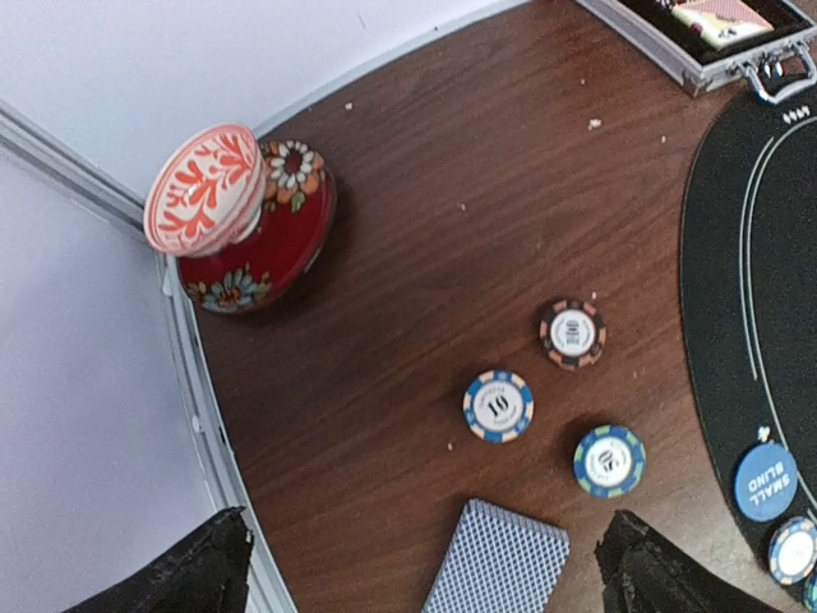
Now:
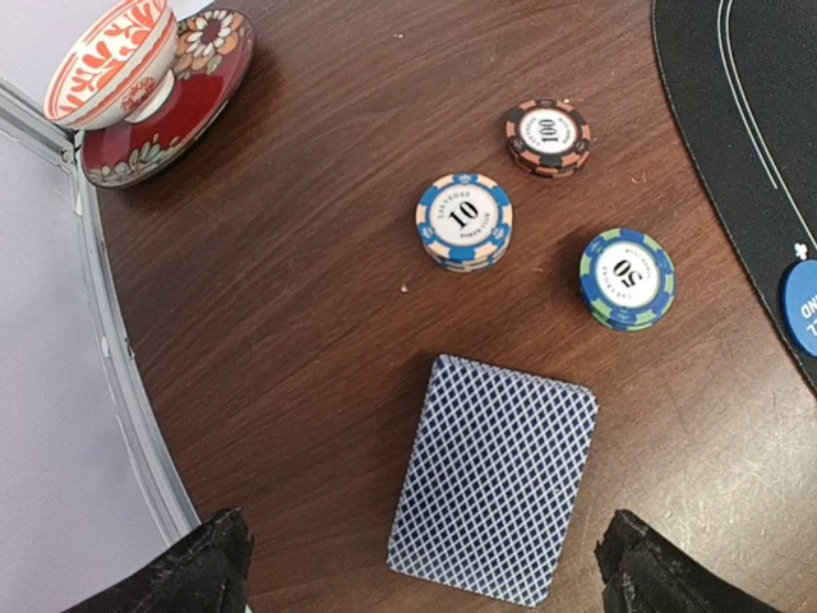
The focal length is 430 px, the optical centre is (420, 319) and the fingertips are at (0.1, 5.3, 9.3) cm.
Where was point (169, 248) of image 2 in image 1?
[264, 374]
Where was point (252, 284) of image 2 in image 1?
[336, 421]
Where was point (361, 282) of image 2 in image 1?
[420, 437]
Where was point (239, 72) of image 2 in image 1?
[322, 224]
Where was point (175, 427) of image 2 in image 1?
[268, 513]
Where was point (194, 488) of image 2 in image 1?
[282, 560]
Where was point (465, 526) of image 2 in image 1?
[472, 611]
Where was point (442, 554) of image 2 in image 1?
out of view
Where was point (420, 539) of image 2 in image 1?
[442, 612]
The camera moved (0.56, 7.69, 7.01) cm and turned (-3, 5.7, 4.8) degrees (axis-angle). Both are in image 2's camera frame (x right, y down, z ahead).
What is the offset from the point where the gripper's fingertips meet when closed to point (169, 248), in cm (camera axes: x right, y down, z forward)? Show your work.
Match in image 1: (264, 374)
Lens distortion: too large to triangulate
Depth by eye: about 22.0 cm
Right of the camera: about -14.7 cm
Down from the camera: about -4.1 cm
Offset = (right, down, depth) - fingertips = (-14.7, -4.1, 22.0) - (0.1, 5.3, 9.3) = (-14.8, -9.4, 12.7) cm
Would closing now pinch that exact spot? no
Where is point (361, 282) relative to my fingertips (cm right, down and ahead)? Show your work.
Match in image 1: (420, 437)
Lens distortion: small
Corrected for the turn = (420, 437) rotated by (3, -5.7, -4.8) degrees = (386, 415)
Disparity in y = 415 - 282 = 133 px
Pixels from centre = 415 - 319 = 96 px
Depth = (focal length * move down - pixels from centre * move ahead) / disparity = (430 * 7.69 - 96 * 7.01) / 133 = (3306.7 - 672.96) / 133 = 2633.74 / 133 = 19.8 cm
Right of the camera = (x - centre x) * depth / focal length = (361 - 420) * 19.8 / 430 = -2.7 cm
Down from the camera = (y - centre y) * depth / focal length = (282 - 319) * 19.8 / 430 = -1.7 cm
Offset = (right, down, depth) - fingertips = (-2.7, -1.7, 19.8) - (0.1, 5.3, 9.3) = (-2.8, -7.0, 10.5) cm
Would closing now pinch that exact spot? no
